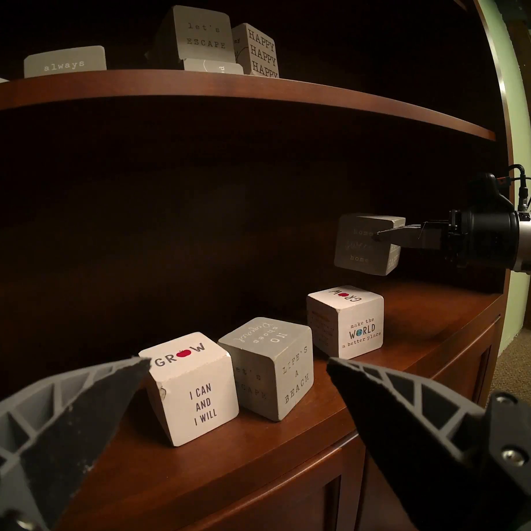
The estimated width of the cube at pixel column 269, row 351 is 9cm.
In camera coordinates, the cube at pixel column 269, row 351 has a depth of 27cm.
